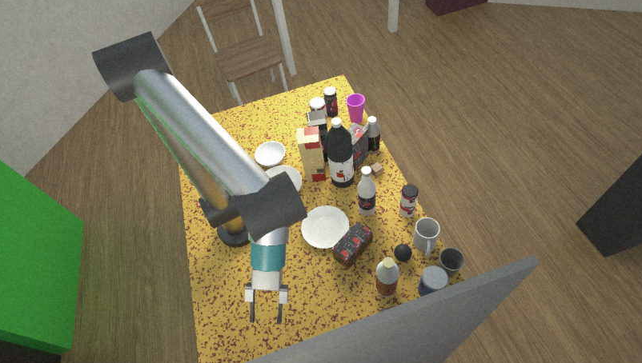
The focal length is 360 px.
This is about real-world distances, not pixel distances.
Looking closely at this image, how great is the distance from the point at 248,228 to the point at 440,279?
23.40 inches

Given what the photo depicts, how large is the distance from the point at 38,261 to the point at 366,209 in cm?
193.1

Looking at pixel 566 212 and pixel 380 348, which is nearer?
pixel 380 348

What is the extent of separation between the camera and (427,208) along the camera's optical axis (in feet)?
7.534

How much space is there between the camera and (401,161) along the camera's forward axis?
2540mm

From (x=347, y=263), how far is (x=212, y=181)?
474 mm

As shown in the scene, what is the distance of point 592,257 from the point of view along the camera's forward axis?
1997 millimetres

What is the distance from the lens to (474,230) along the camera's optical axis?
7.121ft

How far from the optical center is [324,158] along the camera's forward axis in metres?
1.407

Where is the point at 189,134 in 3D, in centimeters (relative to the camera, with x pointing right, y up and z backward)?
(-25.9, 9.2, -70.5)

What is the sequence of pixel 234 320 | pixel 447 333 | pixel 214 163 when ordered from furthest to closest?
pixel 234 320 → pixel 447 333 → pixel 214 163

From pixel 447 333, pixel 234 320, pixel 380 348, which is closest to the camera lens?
pixel 380 348

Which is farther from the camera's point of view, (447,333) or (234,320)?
(234,320)

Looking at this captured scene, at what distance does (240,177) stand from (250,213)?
0.077m

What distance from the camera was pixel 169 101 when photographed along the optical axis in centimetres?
70.6

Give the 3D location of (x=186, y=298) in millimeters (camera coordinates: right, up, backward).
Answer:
(-799, -698, -2132)

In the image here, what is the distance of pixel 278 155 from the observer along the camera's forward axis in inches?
57.77

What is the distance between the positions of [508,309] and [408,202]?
3.909ft

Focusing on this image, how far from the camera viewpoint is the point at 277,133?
1548 millimetres

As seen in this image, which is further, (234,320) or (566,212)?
(566,212)

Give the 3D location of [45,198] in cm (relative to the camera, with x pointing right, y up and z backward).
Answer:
(-171.0, -10.6, -222.9)

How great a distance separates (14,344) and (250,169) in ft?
6.221

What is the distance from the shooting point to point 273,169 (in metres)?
1.407
